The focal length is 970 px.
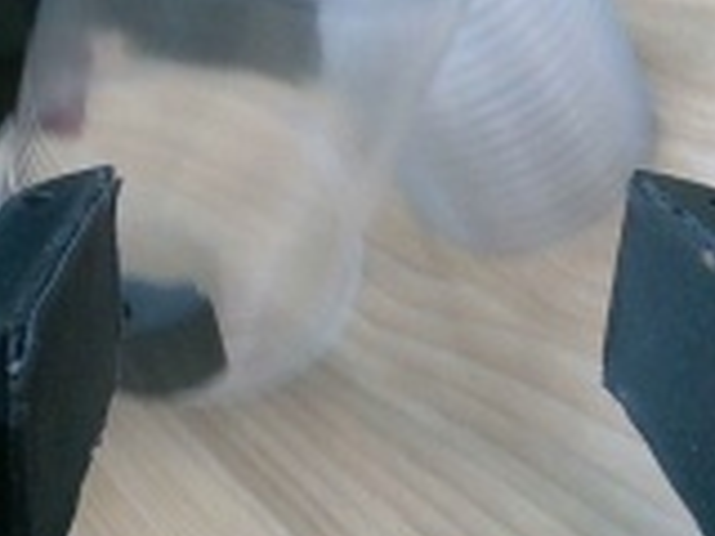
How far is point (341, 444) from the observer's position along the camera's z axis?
0.25 meters

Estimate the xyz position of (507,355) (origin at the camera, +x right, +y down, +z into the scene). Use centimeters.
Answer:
(3.5, 2.0, 24.1)

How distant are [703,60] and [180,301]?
19.2 centimetres

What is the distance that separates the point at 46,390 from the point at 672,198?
6.2 centimetres

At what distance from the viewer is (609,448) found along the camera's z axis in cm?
21.4

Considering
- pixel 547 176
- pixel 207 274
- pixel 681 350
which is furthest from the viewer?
pixel 547 176

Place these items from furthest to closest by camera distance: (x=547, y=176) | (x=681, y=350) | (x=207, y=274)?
(x=547, y=176) > (x=207, y=274) > (x=681, y=350)

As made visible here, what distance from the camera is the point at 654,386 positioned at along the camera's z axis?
9.9 centimetres

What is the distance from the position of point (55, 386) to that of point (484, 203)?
0.18 m

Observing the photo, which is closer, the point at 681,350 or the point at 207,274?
the point at 681,350

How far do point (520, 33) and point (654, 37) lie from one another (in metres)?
0.09

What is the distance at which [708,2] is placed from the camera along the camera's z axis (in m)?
0.28

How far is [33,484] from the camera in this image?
7.0 centimetres

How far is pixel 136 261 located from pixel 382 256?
14.8 centimetres

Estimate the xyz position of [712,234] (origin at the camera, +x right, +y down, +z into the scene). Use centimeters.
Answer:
(3.1, -0.3, 9.0)

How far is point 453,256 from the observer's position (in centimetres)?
26.8

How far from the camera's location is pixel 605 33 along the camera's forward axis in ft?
0.75

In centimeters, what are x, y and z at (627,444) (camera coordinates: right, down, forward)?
(5.6, 3.7, 21.3)

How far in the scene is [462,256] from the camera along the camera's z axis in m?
0.27

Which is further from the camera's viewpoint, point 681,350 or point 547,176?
point 547,176

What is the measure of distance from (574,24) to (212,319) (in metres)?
0.12

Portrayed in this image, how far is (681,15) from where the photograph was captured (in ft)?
0.94
